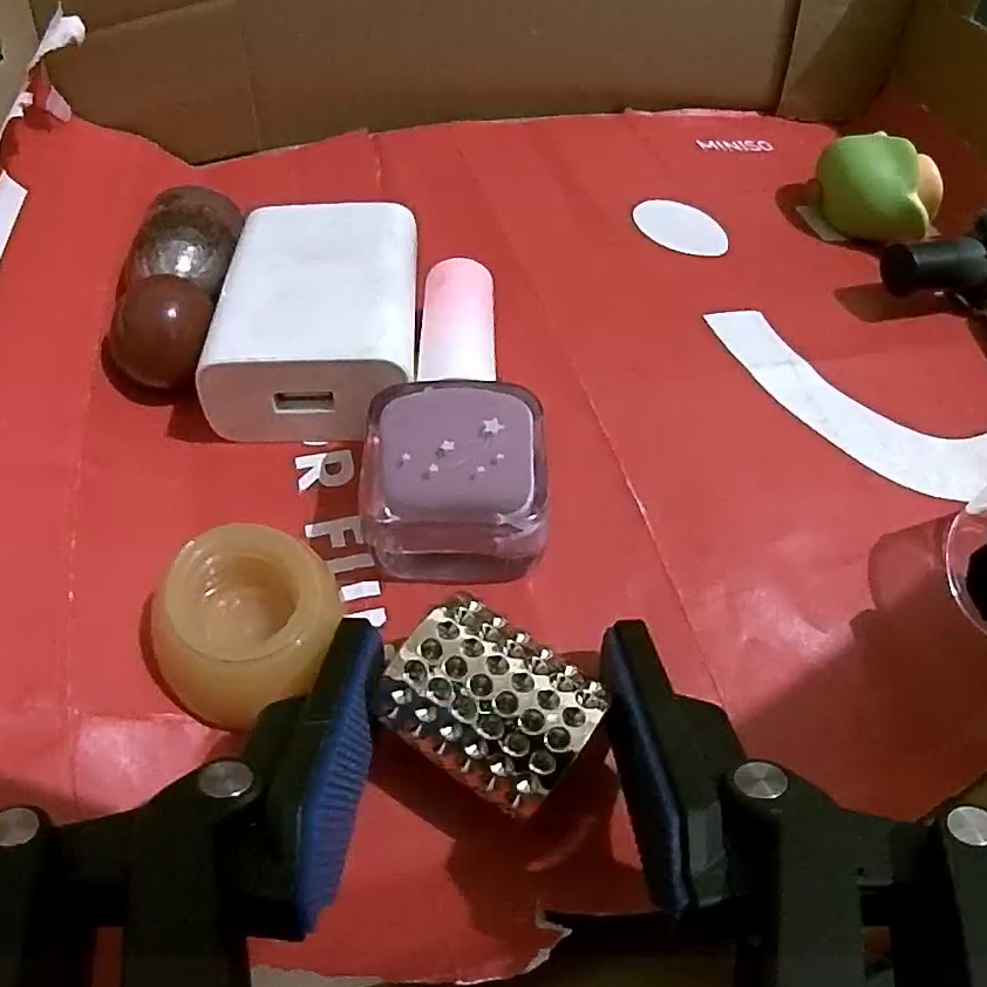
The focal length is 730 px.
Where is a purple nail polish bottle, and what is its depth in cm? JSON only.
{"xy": [456, 476], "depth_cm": 13.0}
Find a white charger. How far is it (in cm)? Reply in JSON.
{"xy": [312, 319], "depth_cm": 14.5}
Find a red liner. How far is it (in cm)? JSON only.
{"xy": [727, 436], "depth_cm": 16.3}
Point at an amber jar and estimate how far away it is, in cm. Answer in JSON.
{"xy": [243, 617], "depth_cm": 11.8}
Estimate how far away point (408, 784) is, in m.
0.114
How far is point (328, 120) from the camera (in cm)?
23.4
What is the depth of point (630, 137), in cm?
25.0
